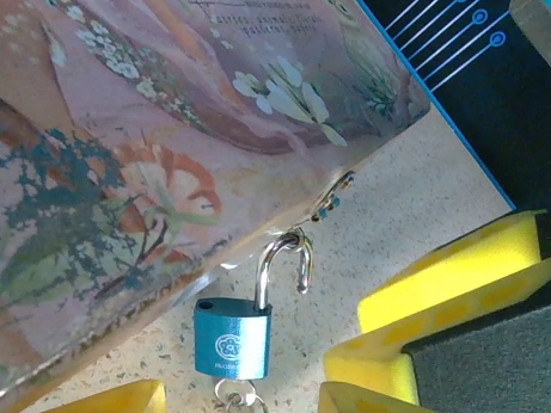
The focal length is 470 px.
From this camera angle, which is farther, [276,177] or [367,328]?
[367,328]

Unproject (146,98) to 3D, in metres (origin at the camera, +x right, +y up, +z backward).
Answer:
(-0.025, 0.021, -0.089)

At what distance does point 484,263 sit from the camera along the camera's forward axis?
0.15 m

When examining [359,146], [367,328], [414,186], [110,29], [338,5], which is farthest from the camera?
[414,186]

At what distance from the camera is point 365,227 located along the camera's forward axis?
30.3 cm

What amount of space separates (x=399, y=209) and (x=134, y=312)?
1.023 ft

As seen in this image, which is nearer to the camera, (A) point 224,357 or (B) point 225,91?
(B) point 225,91

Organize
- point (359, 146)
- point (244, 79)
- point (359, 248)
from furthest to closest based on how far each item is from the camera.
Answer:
point (359, 248) > point (359, 146) > point (244, 79)

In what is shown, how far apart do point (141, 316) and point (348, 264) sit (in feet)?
0.68

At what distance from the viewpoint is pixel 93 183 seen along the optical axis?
0.07 meters

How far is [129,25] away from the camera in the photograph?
0.10 metres

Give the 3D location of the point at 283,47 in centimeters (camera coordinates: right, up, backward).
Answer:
(0.2, 4.7, -14.1)

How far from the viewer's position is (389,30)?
68.9 cm

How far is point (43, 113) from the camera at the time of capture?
72mm

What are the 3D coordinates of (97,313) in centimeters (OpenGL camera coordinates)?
(-2.4, -1.4, -6.0)

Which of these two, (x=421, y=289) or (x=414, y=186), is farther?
(x=414, y=186)

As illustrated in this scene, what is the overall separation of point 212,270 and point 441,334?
51 mm

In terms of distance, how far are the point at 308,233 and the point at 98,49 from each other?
0.592 feet

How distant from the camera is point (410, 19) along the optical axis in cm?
67.2

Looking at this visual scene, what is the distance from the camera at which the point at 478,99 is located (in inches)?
25.26

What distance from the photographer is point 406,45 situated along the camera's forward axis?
0.68m

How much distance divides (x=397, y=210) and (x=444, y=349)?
0.27 meters

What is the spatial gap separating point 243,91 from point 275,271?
0.12 m
